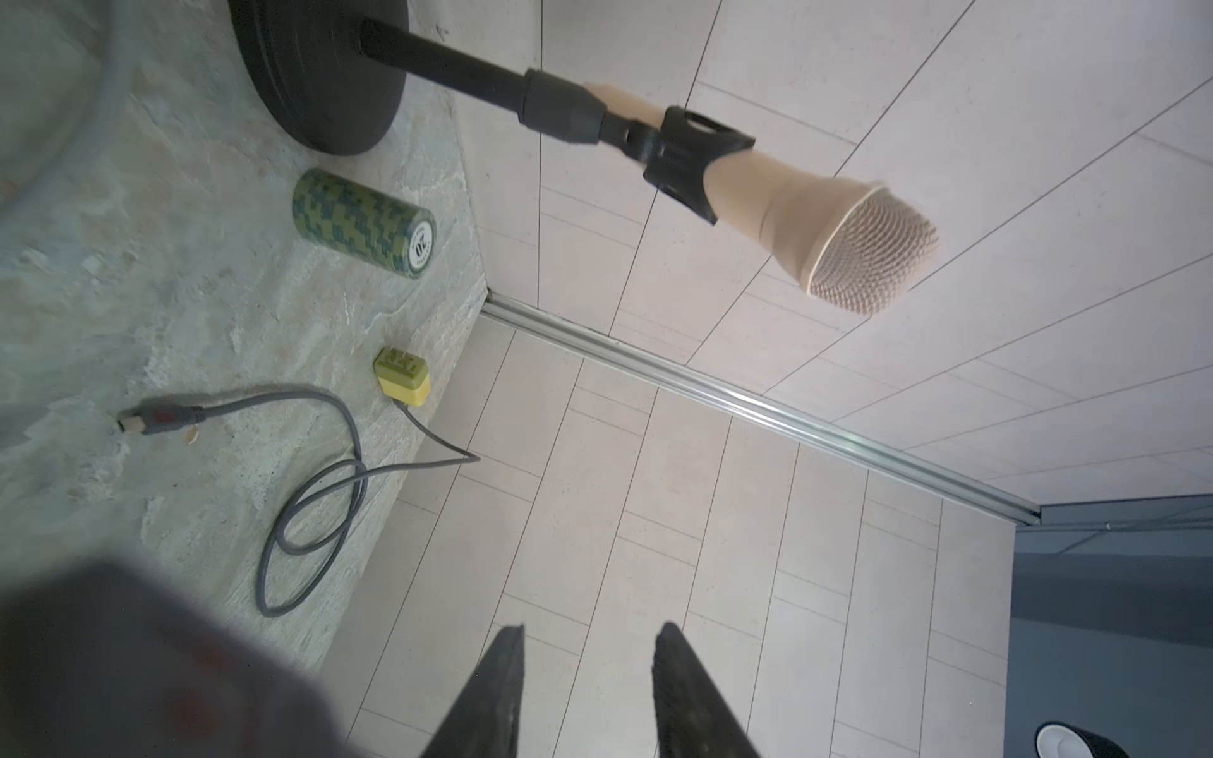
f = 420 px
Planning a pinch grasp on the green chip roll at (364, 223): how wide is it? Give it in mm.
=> Something like 36 millimetres.
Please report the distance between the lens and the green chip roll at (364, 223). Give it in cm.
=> It's 23.0 centimetres away.
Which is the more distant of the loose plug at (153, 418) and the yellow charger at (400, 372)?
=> the yellow charger
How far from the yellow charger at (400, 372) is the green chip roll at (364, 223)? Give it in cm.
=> ~15.9 centimetres
